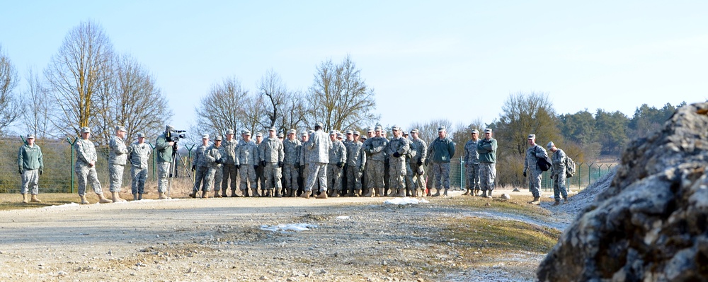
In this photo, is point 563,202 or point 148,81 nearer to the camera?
point 563,202

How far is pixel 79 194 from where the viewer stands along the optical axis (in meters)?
16.6

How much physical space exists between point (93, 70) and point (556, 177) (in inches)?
943

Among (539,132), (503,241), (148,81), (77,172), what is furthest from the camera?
(539,132)

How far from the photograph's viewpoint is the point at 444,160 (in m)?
19.6

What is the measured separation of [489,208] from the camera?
13992 mm

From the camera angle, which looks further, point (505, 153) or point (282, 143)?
point (505, 153)

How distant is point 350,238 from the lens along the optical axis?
27.9ft

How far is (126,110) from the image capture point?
115 feet

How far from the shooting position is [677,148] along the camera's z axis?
7.80 feet

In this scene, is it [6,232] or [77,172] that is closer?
[6,232]

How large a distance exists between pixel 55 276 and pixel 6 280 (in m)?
0.40

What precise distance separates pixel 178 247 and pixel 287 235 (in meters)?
1.66

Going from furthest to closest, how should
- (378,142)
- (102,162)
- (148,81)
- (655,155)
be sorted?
1. (148,81)
2. (102,162)
3. (378,142)
4. (655,155)

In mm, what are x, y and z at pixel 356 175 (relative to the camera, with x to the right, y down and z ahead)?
(76, 1058, 20172)

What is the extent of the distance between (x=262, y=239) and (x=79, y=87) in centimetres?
2732

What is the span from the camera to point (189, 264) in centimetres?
653

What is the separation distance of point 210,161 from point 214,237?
11330 millimetres

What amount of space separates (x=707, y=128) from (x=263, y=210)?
422 inches

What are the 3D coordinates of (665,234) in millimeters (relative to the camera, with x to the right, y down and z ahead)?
(900, 270, 1910)

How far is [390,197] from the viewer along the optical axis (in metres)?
19.0

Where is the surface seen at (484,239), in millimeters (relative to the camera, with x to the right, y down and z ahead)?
(1757, 1333, 8898)

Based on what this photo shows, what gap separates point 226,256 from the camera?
7031mm
